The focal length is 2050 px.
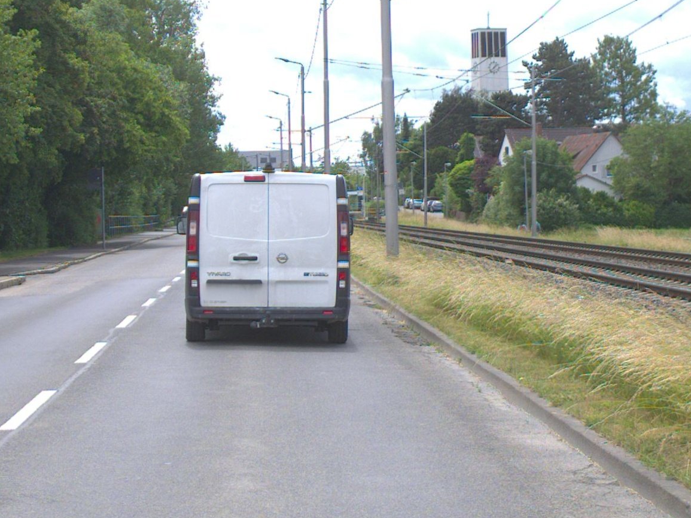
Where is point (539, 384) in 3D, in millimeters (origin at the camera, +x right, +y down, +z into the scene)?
(1541, 989, 16309)

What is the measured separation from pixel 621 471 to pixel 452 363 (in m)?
8.59

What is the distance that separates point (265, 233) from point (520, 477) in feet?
34.4

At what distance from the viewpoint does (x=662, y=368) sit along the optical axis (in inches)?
478

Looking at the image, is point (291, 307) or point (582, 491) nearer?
point (582, 491)

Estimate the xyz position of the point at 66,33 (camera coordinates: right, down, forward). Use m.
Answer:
(-8.81, -7.07, 64.43)

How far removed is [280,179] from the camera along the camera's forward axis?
21974mm

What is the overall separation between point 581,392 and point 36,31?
5062 cm

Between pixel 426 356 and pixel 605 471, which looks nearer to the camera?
pixel 605 471

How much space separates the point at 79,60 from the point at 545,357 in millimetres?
49478

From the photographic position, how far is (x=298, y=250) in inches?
862

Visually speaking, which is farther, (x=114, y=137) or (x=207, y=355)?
(x=114, y=137)

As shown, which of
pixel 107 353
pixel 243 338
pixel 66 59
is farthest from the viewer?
pixel 66 59

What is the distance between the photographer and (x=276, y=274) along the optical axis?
71.9 ft

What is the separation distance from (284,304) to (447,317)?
467cm

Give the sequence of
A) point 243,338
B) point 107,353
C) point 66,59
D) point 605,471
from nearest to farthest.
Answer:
1. point 605,471
2. point 107,353
3. point 243,338
4. point 66,59

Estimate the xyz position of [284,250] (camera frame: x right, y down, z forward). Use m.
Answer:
(-0.65, -0.09, 21.82)

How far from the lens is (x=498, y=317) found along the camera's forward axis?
22.5 m

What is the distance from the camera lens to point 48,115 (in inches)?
2494

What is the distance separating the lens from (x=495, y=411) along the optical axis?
15.5 metres

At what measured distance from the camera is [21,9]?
55380 millimetres

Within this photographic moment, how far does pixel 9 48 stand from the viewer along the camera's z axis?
5367 cm

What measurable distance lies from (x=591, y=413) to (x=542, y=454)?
1.25m
